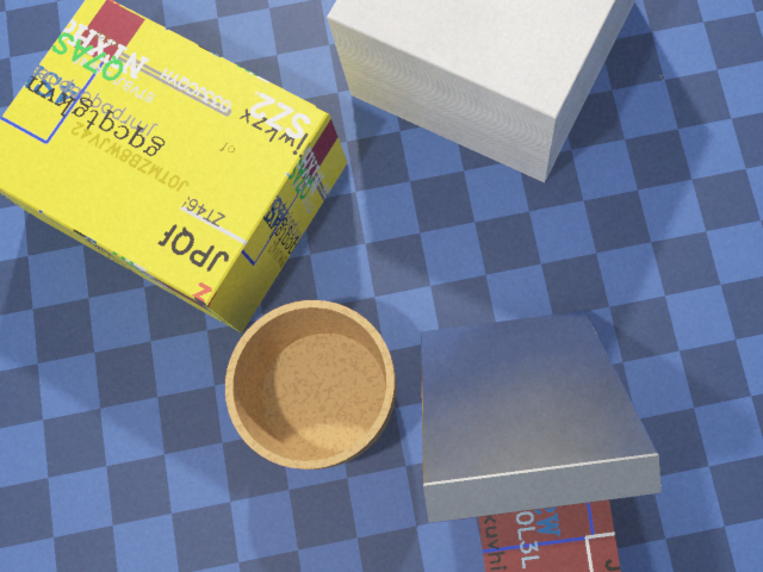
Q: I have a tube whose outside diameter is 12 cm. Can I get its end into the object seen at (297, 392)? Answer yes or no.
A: No
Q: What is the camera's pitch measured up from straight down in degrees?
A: Approximately 15°
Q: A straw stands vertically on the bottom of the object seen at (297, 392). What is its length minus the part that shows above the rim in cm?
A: Approximately 4 cm
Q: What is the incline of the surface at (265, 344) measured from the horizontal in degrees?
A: Approximately 84°
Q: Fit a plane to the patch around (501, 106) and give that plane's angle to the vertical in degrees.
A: Approximately 0°
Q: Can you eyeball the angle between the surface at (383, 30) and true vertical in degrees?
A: Approximately 90°
